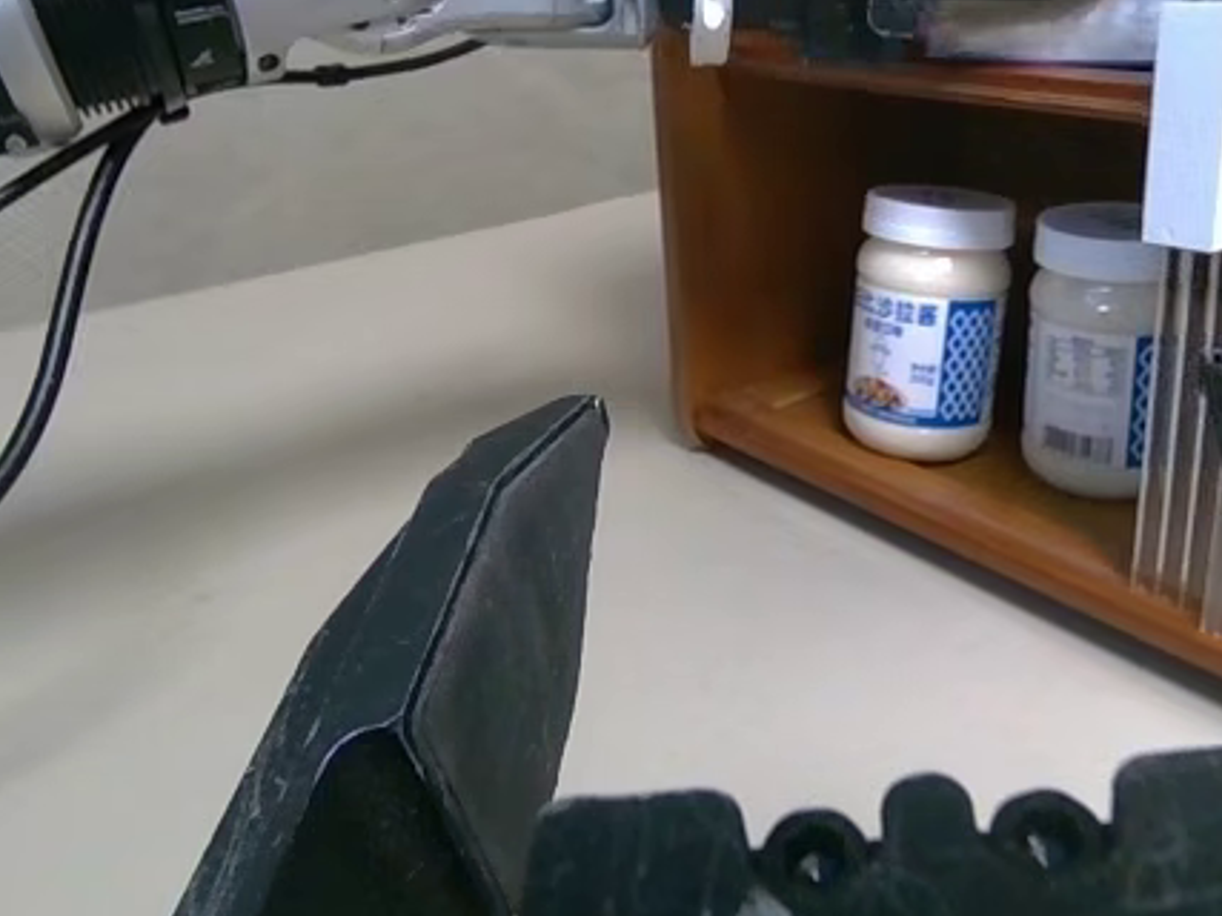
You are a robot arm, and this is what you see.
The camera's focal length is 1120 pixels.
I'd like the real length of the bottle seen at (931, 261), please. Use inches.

Around 3.9 inches long.

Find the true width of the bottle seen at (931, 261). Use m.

About 0.053 metres, judging by the image.

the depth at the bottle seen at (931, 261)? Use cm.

About 39.0 centimetres from the camera.

